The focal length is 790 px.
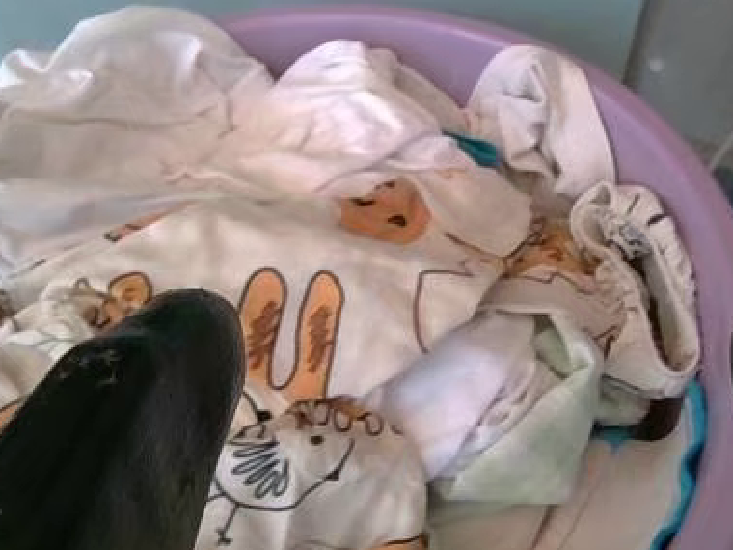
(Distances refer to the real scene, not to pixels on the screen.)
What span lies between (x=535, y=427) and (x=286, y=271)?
9.3 cm

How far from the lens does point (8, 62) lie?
1.108 feet

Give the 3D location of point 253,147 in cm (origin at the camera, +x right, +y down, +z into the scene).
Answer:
(-4.8, -5.5, 34.6)

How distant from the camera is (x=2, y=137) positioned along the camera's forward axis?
304 mm

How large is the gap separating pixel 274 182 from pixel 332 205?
0.03 meters

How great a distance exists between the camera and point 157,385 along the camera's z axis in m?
0.08

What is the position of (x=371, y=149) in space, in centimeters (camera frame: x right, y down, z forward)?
(0.2, -5.2, 32.5)

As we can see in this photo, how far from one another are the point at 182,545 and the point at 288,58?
322 millimetres

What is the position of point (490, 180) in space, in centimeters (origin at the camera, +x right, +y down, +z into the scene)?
(5.2, -3.9, 32.1)

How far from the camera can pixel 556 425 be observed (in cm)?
24.3

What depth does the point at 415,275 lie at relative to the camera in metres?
0.25

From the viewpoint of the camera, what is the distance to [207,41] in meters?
0.36

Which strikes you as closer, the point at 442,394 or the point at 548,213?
the point at 442,394

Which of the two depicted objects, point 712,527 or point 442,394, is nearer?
point 712,527

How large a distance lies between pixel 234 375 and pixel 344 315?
5.22 inches

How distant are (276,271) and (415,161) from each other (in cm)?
9.8

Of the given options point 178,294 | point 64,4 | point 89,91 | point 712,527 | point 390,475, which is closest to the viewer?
point 178,294

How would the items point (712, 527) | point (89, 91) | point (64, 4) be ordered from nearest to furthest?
1. point (712, 527)
2. point (89, 91)
3. point (64, 4)

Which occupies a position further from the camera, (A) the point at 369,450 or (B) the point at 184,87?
(B) the point at 184,87

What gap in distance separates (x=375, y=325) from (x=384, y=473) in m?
0.04

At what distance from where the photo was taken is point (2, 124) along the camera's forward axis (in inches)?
12.22

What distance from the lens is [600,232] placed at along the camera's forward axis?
319mm

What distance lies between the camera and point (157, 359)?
0.08 m
